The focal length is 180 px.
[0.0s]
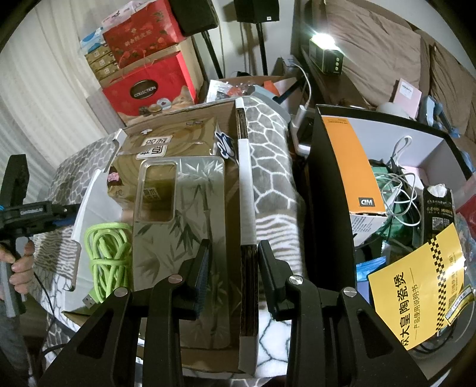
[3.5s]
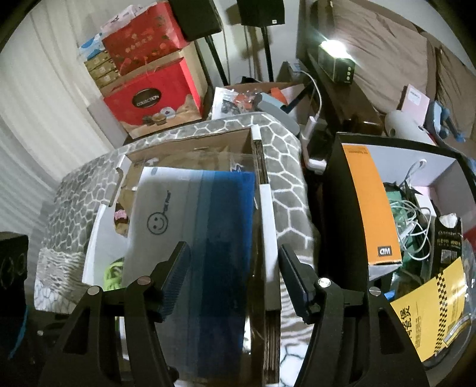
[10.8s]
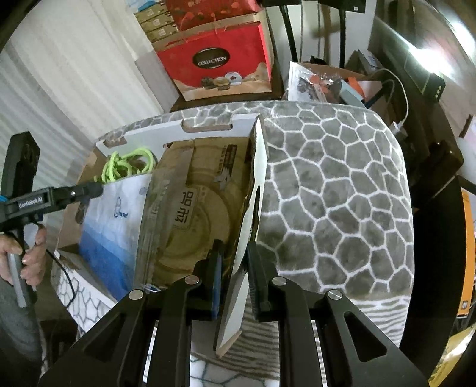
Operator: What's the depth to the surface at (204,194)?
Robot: The surface at (204,194) lies at roughly 0.127 m from the camera.
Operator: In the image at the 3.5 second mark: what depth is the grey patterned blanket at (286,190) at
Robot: Measured from the camera, the grey patterned blanket at (286,190) is 0.203 m away.
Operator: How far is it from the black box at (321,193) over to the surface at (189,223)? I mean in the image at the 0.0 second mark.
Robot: The black box at (321,193) and the surface at (189,223) are 0.148 m apart.
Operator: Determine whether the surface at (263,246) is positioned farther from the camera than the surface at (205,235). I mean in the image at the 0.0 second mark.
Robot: Nope.
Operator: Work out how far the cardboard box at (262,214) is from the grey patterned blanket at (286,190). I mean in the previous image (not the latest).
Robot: The direct distance between the cardboard box at (262,214) and the grey patterned blanket at (286,190) works out to 0.089 m.
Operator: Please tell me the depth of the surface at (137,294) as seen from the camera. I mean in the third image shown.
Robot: The surface at (137,294) has a depth from the camera of 0.063 m.
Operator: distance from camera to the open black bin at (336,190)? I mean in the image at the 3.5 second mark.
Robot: The open black bin at (336,190) sits 0.186 m from the camera.
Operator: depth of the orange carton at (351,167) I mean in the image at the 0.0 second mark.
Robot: In camera coordinates, the orange carton at (351,167) has a depth of 0.138 m.
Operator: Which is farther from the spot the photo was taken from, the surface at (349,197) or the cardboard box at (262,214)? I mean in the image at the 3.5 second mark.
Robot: Of the surface at (349,197) and the cardboard box at (262,214), the camera is farther from the surface at (349,197).
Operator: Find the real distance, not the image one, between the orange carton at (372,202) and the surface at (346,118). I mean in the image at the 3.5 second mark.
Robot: As the crow flies, the orange carton at (372,202) to the surface at (346,118) is 0.257 m.
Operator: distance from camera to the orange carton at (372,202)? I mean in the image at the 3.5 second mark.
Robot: The photo places the orange carton at (372,202) at a depth of 0.129 m.
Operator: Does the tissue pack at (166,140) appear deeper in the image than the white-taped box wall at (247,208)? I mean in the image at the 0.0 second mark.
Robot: Yep.
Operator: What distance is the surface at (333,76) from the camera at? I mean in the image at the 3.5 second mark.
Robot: Along the camera's viewing axis, the surface at (333,76) is 0.331 m out.
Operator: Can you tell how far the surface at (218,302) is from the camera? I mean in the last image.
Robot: The surface at (218,302) lies at roughly 0.070 m from the camera.
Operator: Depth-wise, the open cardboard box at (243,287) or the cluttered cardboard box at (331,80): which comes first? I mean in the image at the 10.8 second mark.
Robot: When the open cardboard box at (243,287) and the cluttered cardboard box at (331,80) are compared by distance to the camera, the closer is the open cardboard box.
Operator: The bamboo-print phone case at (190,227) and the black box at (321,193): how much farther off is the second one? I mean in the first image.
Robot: The black box at (321,193) sits deeper in the scene than the bamboo-print phone case at (190,227), by 0.065 m.
